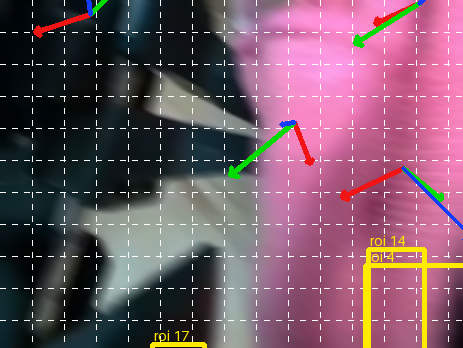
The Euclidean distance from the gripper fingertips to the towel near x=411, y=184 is 3.2 centimeters.
